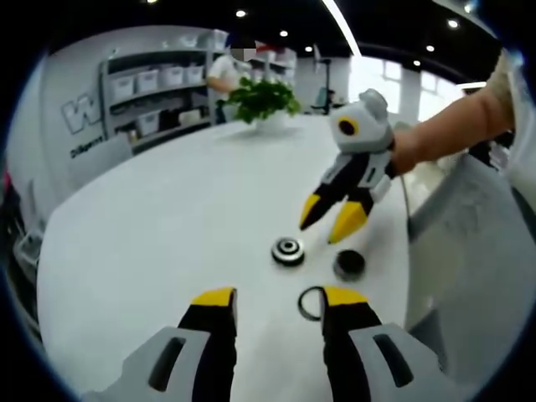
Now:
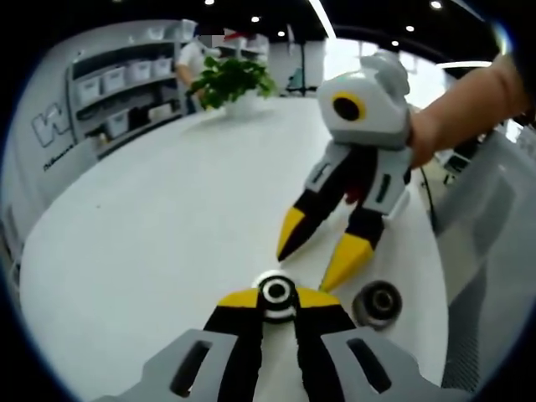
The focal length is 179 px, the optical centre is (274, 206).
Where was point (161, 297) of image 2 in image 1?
[210, 251]
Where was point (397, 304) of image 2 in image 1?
[362, 264]
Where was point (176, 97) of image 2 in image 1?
[206, 104]
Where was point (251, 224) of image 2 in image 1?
[275, 213]
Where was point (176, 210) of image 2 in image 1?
[221, 201]
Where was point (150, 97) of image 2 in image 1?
[181, 101]
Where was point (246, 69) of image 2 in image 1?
[276, 92]
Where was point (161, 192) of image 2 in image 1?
[206, 187]
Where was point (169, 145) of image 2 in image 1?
[207, 151]
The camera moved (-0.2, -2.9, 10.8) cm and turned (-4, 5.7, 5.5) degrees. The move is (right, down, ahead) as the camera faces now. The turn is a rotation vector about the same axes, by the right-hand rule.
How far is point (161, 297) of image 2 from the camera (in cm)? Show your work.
In image 1: (210, 251)
Lens distortion: too large to triangulate
Depth by eye ≈ 12.9 cm
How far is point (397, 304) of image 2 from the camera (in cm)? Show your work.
In image 1: (362, 264)
Lens distortion: too large to triangulate
Depth by eye ≈ 9.9 cm
